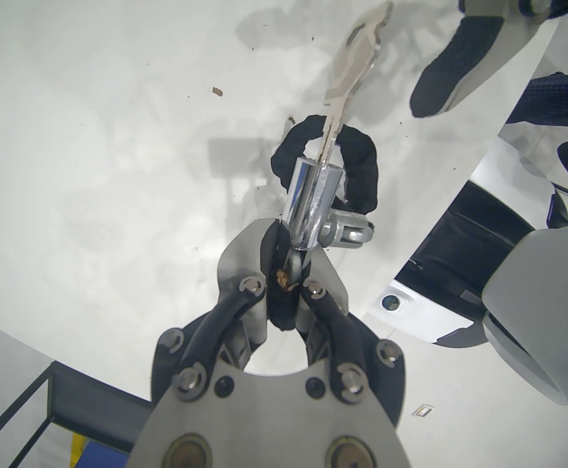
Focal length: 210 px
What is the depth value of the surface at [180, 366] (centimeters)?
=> about 6.1cm
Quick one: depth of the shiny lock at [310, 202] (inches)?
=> about 3.2in
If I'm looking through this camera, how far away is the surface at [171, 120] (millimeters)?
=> about 221mm
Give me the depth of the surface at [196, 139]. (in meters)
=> about 0.226m
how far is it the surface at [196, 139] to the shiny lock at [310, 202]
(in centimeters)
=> about 19.7cm
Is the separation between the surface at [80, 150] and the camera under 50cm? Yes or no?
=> yes
